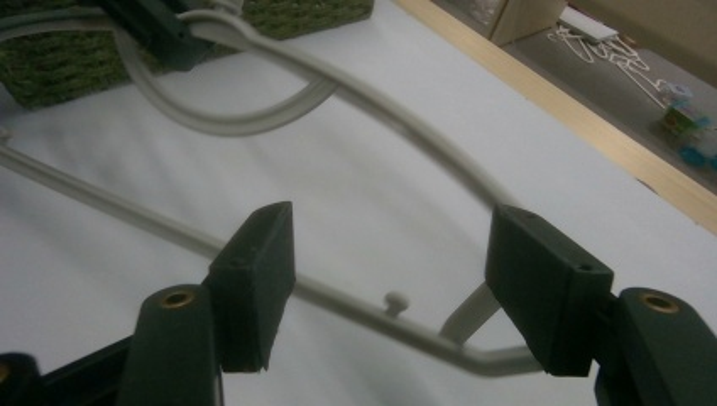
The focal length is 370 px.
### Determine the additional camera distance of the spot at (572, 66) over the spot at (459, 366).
Approx. 155.3 cm

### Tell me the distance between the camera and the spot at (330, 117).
Approx. 34.3 cm

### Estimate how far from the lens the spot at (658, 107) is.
Approx. 168.8 cm

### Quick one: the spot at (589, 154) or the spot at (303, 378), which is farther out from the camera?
The spot at (589, 154)

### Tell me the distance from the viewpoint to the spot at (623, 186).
Approx. 34.6 cm

